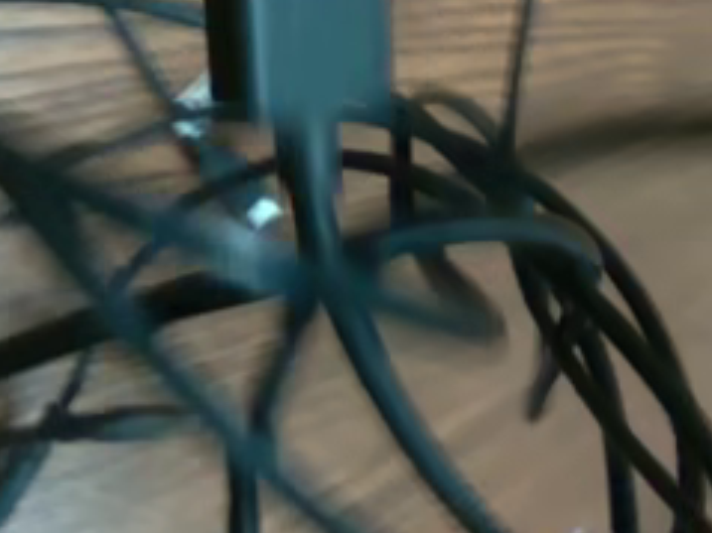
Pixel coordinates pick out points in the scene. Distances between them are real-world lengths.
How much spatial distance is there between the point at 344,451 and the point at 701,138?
0.736ft

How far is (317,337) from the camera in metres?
0.31

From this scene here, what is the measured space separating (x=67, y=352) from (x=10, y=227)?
38 millimetres

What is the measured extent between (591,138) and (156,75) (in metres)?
0.19

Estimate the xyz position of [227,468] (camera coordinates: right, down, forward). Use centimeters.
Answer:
(-4.0, 6.2, 29.6)

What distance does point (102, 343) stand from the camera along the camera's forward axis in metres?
0.26

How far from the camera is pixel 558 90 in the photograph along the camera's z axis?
367mm

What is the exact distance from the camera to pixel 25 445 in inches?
9.91

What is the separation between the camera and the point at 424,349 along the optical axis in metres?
0.34

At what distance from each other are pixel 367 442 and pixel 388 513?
3.1cm

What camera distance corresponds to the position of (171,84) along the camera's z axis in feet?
0.86

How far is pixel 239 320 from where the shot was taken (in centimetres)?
29.1

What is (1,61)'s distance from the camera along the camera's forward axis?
9.08 inches

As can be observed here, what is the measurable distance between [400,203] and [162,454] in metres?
0.11

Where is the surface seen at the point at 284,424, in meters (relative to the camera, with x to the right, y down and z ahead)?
(-0.023, 0.050, 0.309)

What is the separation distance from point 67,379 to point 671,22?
11.32 inches

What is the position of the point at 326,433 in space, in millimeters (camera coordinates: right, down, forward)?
(-10, 55, 320)

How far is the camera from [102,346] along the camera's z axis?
261mm
